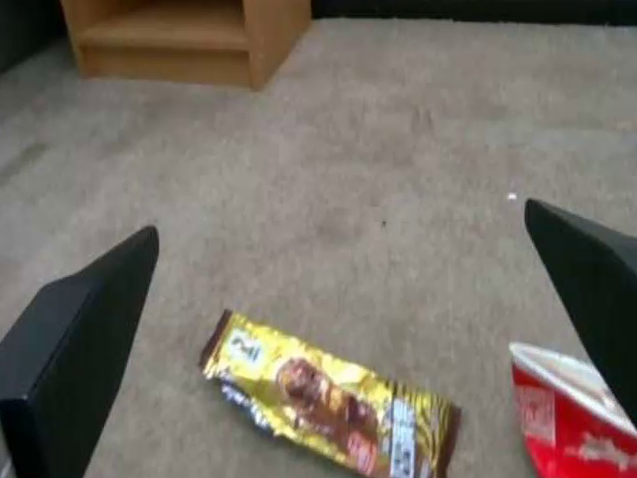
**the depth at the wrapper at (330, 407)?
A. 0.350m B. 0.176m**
A.

